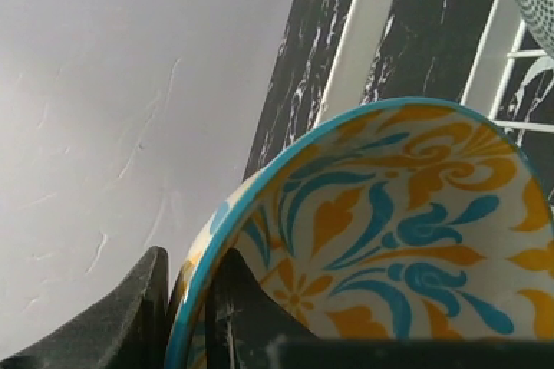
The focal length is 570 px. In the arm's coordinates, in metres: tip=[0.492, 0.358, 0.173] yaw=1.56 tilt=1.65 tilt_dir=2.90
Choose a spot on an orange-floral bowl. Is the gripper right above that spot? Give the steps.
Orange-floral bowl: pixel (398, 224)
Where the gripper would land: (434, 321)
Error right in the picture ≈ 0.019 m (measured in the arm's xy plane; from this camera angle, the point appears left of the landing spot)
Error up in the picture ≈ 0.016 m
Picture right, in the arm's axes = (cos(yaw), sin(yaw)) = (cos(1.56), sin(1.56)) = (0.011, 1.000)
Picture up, in the arm's axes = (-sin(yaw), cos(yaw)) = (-1.000, 0.011)
Move = error right × picture right + error up × picture up = 0.019 × (0.011, 1.000) + 0.016 × (-1.000, 0.011) = (-0.016, 0.019) m
Target = tip + move = (0.492, 0.358) + (-0.016, 0.019) = (0.476, 0.377) m
Length of the move = √((-0.016)² + 0.019²) = 0.025 m
Lined up (within 0.02 m)? 0.025 ≥ 0.02, so no
